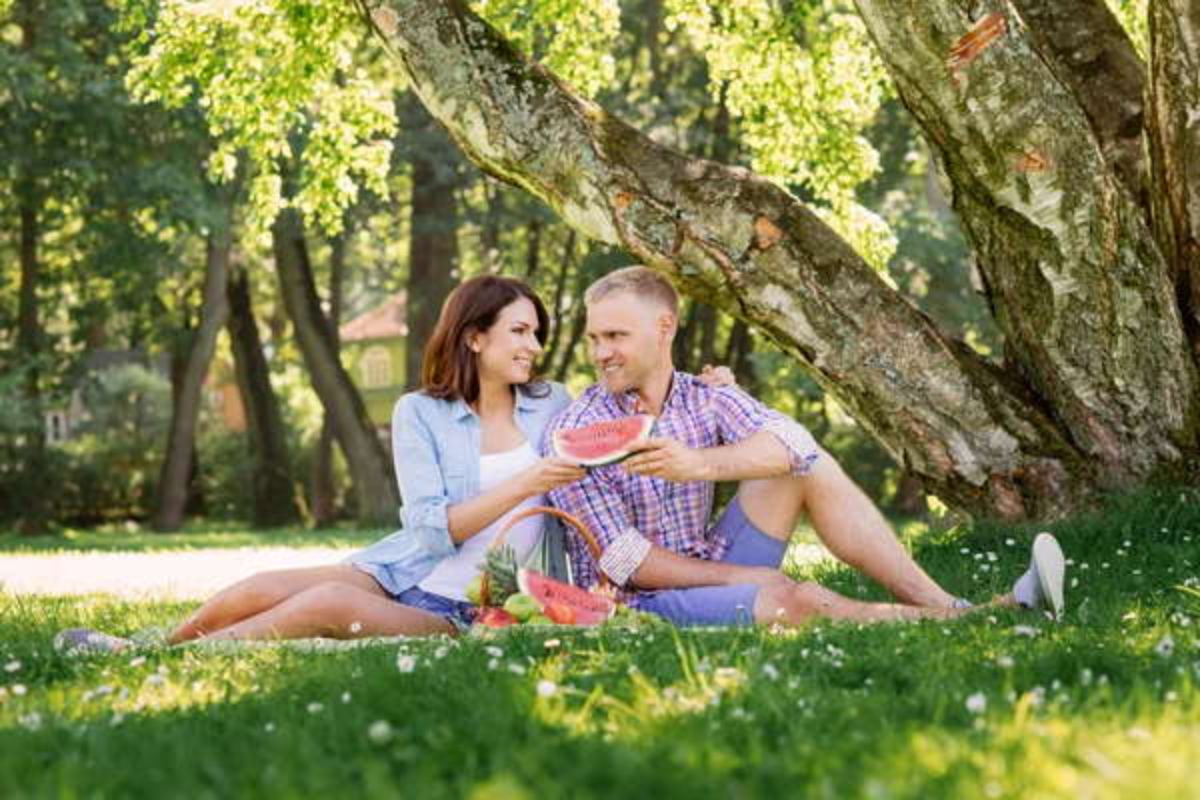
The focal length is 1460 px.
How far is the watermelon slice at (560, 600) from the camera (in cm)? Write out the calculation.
Endpoints: (517, 581), (613, 614)
Real span: about 36.6 cm
Span in pixels = sqrt((613 - 517)^2 + (614 - 581)^2) = 102 px
Depth = focal length * real span / span in pixels = 1460 * 36.6 / 102 = 523.9 cm
